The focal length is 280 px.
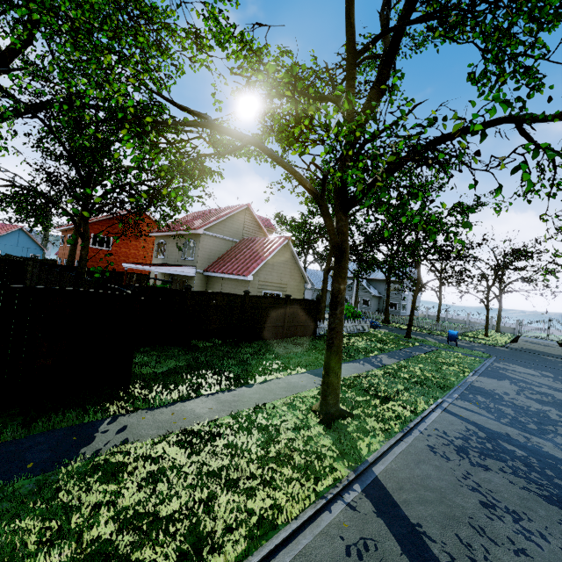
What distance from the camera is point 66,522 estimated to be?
132 inches

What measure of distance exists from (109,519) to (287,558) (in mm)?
2266

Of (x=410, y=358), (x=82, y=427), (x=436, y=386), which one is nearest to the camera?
(x=82, y=427)

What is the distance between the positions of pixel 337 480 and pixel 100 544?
139 inches

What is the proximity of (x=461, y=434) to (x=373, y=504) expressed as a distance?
4.33 metres

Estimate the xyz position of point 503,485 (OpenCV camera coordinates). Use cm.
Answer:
(426, 391, 538)

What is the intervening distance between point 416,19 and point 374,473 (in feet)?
28.3

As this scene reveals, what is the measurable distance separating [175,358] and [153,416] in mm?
3478

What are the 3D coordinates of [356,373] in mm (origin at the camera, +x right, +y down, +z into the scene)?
(2967, 3619, 10977)

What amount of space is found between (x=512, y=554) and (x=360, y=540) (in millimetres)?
2120

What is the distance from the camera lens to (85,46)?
5.94 m

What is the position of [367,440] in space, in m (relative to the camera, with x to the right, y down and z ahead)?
(1.96, 3.60, 6.35)

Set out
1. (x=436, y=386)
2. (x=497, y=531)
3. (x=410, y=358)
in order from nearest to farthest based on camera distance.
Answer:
1. (x=497, y=531)
2. (x=436, y=386)
3. (x=410, y=358)

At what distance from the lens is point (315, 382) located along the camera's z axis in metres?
9.55

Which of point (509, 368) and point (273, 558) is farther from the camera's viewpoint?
point (509, 368)

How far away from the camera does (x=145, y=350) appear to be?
983 cm

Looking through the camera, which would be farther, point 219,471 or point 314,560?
point 219,471

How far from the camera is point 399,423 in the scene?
7.32 m

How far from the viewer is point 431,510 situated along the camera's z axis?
177 inches

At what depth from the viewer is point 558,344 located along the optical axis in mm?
37750

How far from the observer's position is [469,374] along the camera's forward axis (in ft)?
46.0

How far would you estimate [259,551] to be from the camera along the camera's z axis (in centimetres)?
341

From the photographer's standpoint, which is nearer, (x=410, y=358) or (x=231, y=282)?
(x=410, y=358)
